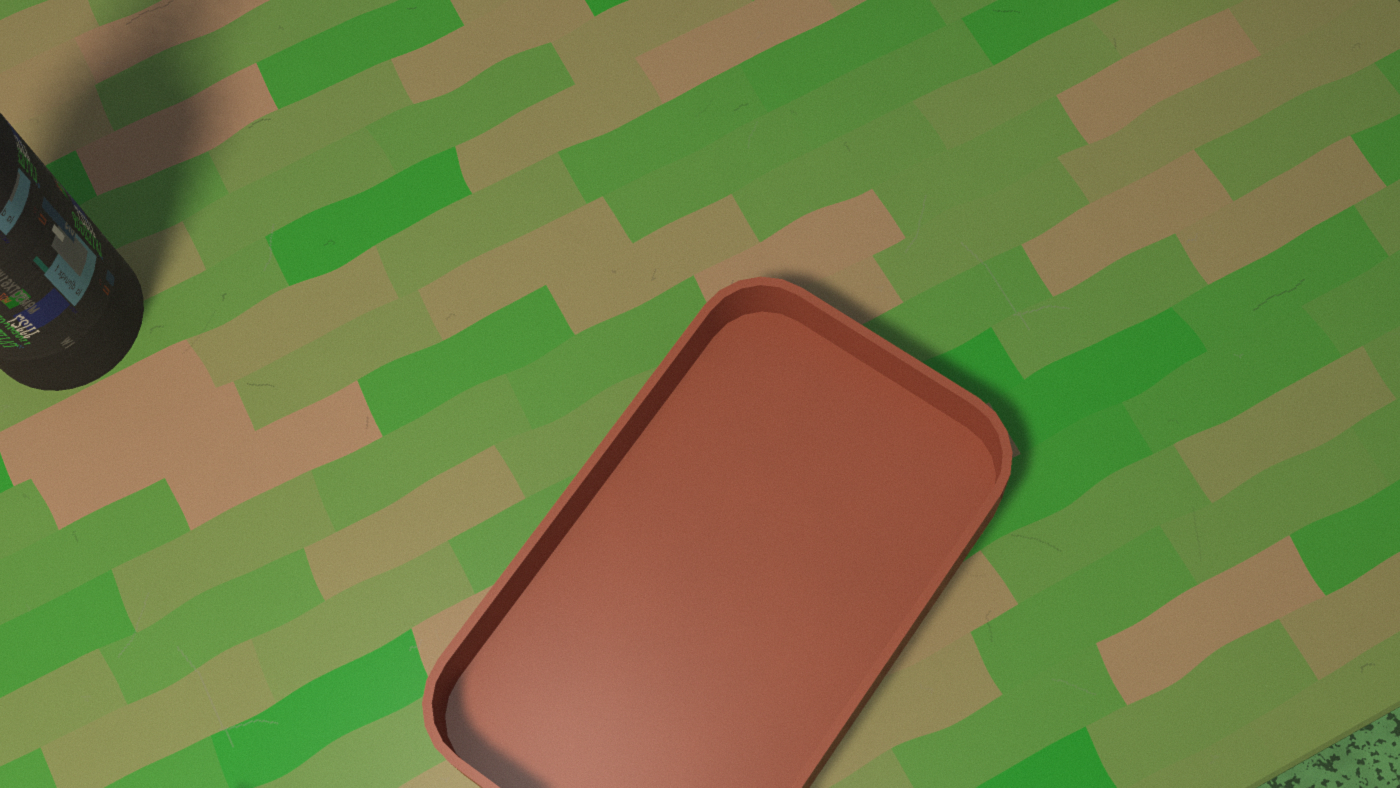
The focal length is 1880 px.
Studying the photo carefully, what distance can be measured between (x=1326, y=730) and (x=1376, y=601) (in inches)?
2.43

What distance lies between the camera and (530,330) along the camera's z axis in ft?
2.865

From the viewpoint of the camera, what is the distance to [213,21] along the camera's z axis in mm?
939

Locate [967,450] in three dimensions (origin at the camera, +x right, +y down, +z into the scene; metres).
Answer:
(0.119, 0.025, 0.839)

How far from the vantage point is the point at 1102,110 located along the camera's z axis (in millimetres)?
896

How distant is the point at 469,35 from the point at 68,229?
229mm

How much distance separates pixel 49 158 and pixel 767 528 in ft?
1.306

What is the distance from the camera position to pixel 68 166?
91.6 centimetres

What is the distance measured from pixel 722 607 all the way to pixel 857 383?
120 millimetres

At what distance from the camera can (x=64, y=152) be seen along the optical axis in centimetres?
91.8

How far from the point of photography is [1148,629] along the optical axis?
0.811 m

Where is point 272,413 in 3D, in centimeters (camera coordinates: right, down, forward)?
(-19.7, 0.9, 86.6)

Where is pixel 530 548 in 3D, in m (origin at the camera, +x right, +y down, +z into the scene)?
(-0.072, 0.066, 0.802)

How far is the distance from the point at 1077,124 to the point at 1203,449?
16.9 centimetres

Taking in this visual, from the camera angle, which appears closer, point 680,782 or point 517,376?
point 680,782

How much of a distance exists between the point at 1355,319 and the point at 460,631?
0.425m

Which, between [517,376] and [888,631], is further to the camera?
[517,376]

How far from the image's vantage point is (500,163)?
903 millimetres

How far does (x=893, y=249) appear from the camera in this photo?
877 mm

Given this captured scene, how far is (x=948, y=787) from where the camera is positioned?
793 mm
